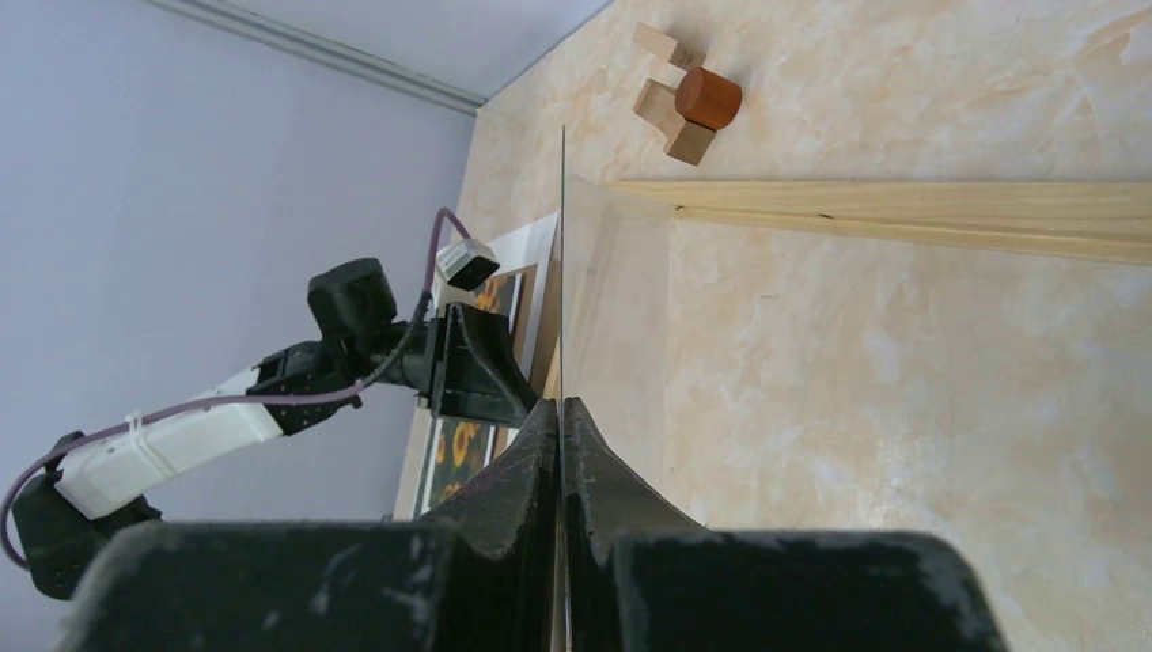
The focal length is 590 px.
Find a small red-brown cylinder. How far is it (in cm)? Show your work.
Position in the image: (709, 95)
Edges: (679, 85), (735, 113)
Size in the image = √((735 - 679)² + (113 - 85)²) = 63 px
Real size ≈ 3.8 cm
Depth = focal length × real size / size in the image = 590 × 3.8 / 63 = 35.6 cm
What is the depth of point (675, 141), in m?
0.370
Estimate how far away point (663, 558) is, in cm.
3.2
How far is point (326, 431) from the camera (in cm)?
97.1
